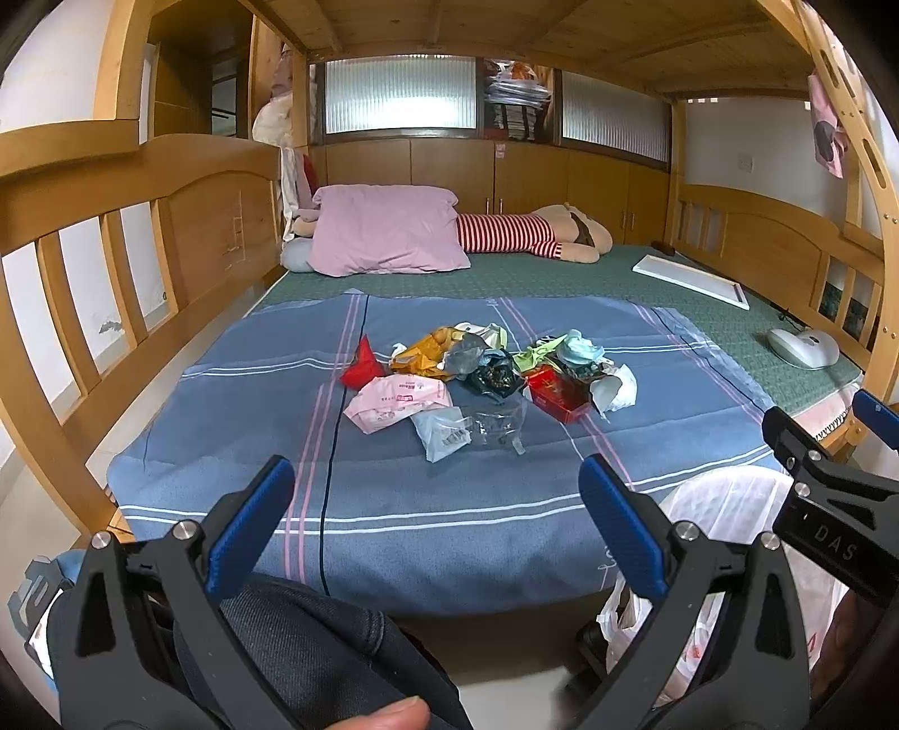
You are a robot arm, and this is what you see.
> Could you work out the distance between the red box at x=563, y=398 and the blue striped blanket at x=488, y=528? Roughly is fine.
About 21 cm, straight-line.
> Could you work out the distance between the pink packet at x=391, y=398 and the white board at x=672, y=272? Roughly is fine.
About 131 cm, straight-line.
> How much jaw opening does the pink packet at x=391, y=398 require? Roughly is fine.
I'd put it at 5 cm.
